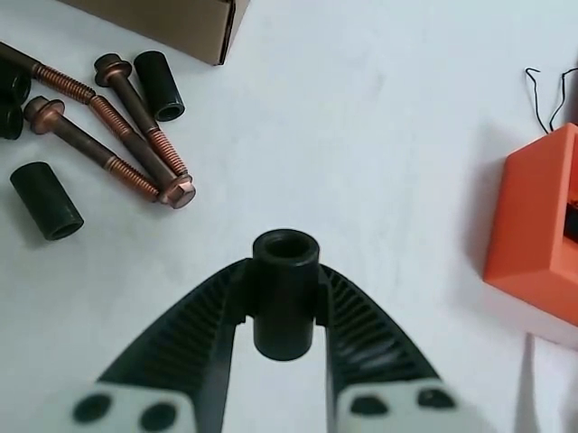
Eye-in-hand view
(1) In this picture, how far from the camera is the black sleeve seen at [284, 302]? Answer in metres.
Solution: 0.122
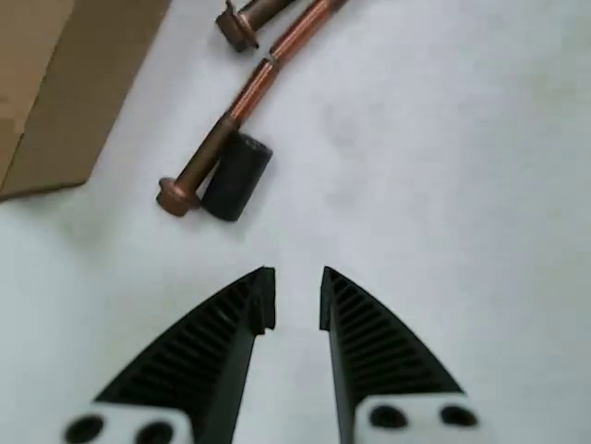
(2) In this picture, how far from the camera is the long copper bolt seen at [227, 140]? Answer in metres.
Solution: 0.181
